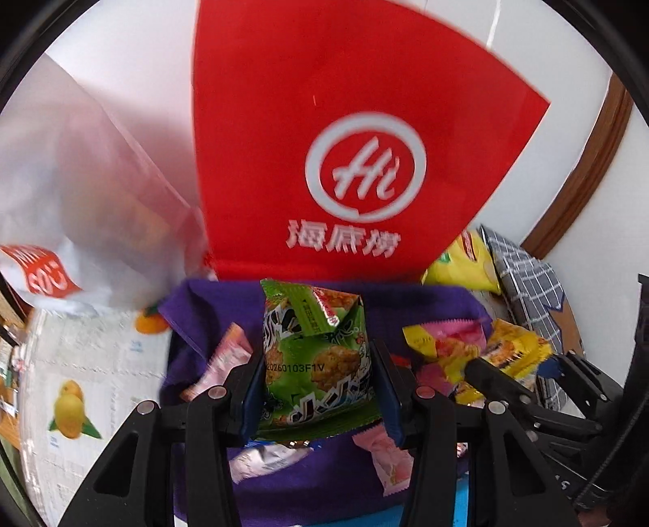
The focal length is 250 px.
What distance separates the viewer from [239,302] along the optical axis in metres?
0.229

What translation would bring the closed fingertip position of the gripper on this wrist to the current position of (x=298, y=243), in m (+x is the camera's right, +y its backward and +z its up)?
(-0.017, -0.074, 0.067)

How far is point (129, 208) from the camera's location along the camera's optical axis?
14.3 cm

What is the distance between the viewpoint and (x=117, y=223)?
0.134 m

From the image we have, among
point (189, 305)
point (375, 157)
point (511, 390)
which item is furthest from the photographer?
point (189, 305)

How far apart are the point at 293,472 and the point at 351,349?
0.503ft

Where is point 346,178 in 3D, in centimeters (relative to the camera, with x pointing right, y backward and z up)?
(1.8, -15.6, 6.9)

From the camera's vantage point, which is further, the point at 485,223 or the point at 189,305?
the point at 485,223

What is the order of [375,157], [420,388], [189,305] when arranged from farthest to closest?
[189,305]
[375,157]
[420,388]

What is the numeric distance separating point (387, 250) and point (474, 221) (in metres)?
0.299

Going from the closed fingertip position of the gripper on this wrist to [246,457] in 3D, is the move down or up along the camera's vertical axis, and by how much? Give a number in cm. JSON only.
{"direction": "down", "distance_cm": 8.6}

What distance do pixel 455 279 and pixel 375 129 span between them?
0.238 m

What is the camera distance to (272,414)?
0.084 m

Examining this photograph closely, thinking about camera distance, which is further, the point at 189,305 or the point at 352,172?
the point at 189,305

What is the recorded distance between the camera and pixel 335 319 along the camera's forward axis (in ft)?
0.308

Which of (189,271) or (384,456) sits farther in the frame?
(189,271)

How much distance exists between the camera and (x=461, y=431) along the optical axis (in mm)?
61

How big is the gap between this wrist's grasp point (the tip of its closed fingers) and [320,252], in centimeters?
10.5

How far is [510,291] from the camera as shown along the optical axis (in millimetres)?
302

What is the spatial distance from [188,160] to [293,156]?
165 mm

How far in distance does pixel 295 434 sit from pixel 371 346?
0.163ft

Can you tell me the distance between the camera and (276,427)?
0.277 ft

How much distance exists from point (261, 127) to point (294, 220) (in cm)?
7.8

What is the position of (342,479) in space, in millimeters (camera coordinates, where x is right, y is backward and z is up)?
(19, -163, -168)

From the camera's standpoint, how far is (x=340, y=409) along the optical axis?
9.0 centimetres

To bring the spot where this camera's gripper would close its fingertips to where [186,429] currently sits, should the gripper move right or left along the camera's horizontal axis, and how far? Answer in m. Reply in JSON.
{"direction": "left", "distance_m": 0.038}

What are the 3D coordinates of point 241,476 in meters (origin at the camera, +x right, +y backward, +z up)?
(-0.062, -0.145, -0.154)
